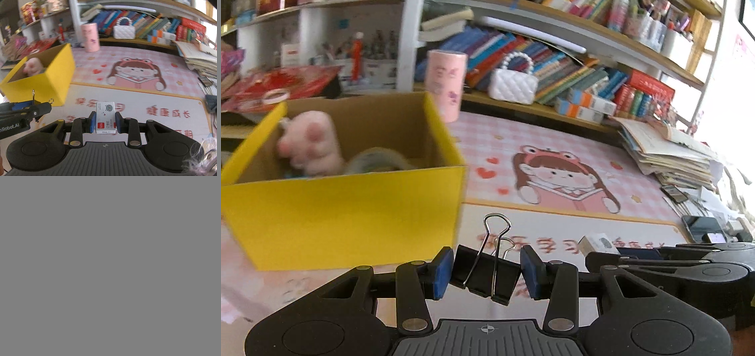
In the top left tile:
Operator: I want the one farther from the camera, the table at pixel 135,97 or the staple box at pixel 105,118.
Robot: table
Operator: I want the one farther from the camera, the pink checked desk mat at pixel 135,57 or the point at 42,44.
Robot: point at 42,44
Operator: I want the one farther from the camera, the point at 168,111 or the point at 185,44.
Robot: point at 185,44
Operator: I want the one farther from the camera, the point at 119,26 or the point at 163,74.
Robot: point at 119,26
Operator: I want the one farther from the camera, the point at 163,78 or the point at 69,39.
Robot: point at 69,39
